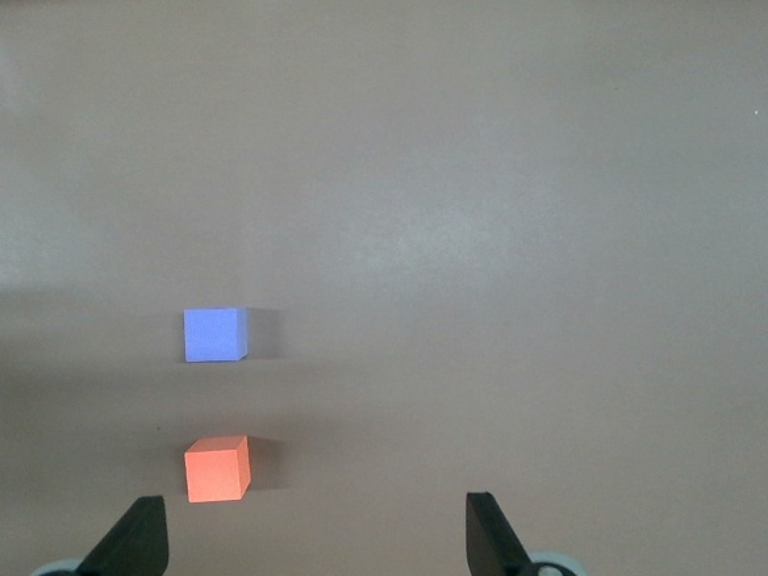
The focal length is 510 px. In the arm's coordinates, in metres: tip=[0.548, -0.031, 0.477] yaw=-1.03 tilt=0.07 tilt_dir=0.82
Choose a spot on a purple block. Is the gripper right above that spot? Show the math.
Purple block: at (215, 334)
Where the gripper would land: (346, 347)
Gap right in the image ≈ -0.148 m
Gap up in the image ≈ 0.024 m
Image right, in the arm's axes = (cos(yaw), sin(yaw)) = (cos(-1.03), sin(-1.03)) = (0.515, -0.857)
Image up, in the arm's axes = (-sin(yaw), cos(yaw)) = (0.857, 0.515)
Move = gap right * image right + gap up * image up = -0.148 * (0.515, -0.857) + 0.024 * (0.857, 0.515) = (-0.056, 0.139) m
Goal = tip + move = (0.548, -0.031) + (-0.056, 0.139) = (0.492, 0.108) m
Distance to move = sqrt((-0.056)^2 + 0.139^2) = 0.150 m
Lined up (within 0.02 m)? 0.150 >= 0.02, so no
